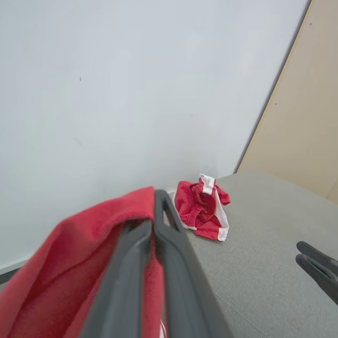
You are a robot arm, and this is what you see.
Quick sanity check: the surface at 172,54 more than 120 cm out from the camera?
No

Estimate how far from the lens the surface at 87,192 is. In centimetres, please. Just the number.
73.3

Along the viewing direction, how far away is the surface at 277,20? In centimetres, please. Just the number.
120.2

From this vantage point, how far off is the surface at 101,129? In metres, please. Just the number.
0.671

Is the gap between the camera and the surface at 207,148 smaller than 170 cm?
Yes

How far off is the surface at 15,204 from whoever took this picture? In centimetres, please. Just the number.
54.8

